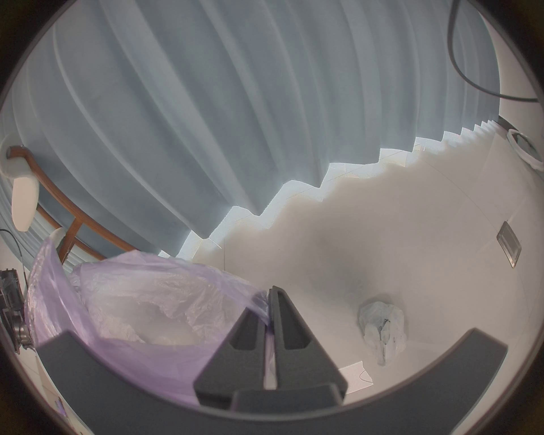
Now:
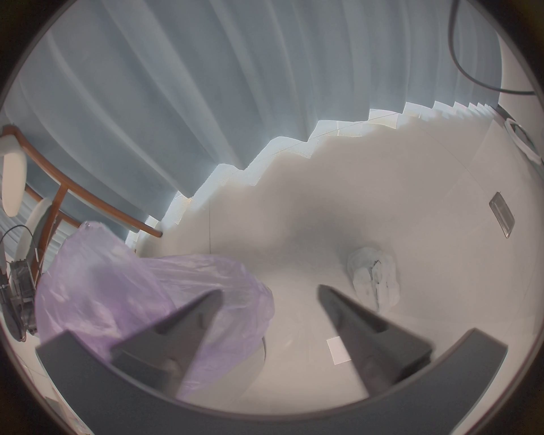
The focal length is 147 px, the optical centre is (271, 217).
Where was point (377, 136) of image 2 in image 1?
[388, 177]
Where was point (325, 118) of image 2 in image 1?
[337, 160]
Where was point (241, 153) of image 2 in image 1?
[255, 197]
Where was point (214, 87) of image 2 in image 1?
[229, 137]
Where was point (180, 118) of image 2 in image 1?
[195, 162]
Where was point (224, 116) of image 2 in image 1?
[240, 165]
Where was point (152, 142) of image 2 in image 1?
[167, 186]
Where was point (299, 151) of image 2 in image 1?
[312, 195]
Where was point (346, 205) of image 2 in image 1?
[358, 256]
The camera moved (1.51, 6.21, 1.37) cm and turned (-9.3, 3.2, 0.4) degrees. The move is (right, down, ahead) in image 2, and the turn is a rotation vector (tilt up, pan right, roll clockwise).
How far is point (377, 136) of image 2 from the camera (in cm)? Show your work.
In image 1: (388, 177)
Lens distortion: too large to triangulate
Estimated depth ≈ 36.0 cm
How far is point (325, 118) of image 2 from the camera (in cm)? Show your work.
In image 1: (337, 160)
Lens distortion: too large to triangulate
Estimated depth ≈ 41.6 cm
